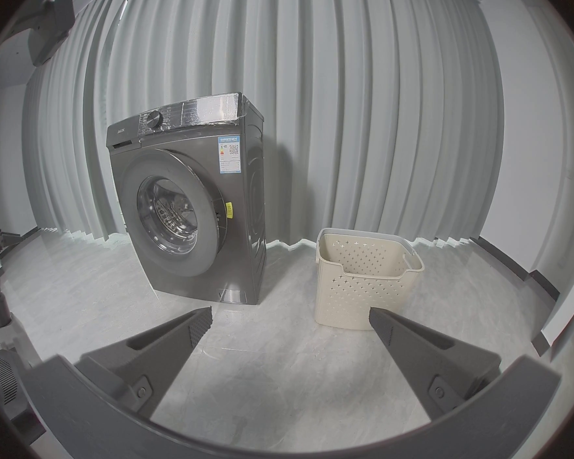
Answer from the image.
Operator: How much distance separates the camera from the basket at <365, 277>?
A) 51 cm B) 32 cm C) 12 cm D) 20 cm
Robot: A
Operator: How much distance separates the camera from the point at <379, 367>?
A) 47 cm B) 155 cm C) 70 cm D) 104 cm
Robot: A
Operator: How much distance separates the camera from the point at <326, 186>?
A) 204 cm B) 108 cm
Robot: B
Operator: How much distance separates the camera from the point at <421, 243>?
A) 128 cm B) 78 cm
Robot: A
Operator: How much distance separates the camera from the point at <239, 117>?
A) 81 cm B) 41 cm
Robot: B
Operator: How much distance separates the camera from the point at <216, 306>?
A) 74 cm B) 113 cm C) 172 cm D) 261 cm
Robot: A
